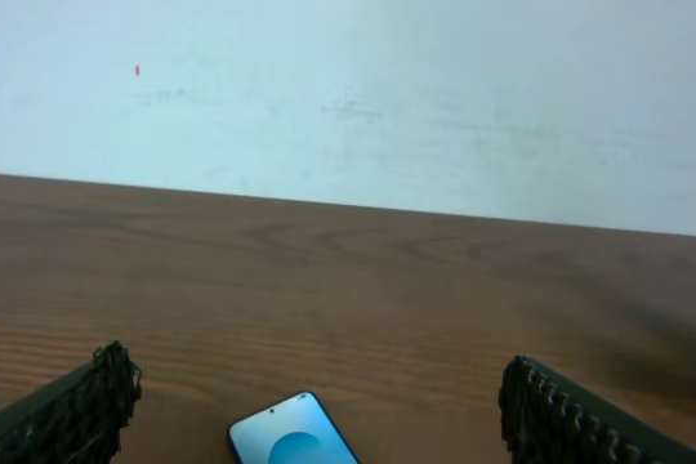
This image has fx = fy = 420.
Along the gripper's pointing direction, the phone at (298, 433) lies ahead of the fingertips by 0.143 metres.
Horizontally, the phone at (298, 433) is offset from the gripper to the left.
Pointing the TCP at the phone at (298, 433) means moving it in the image down.
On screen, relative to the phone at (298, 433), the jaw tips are higher.
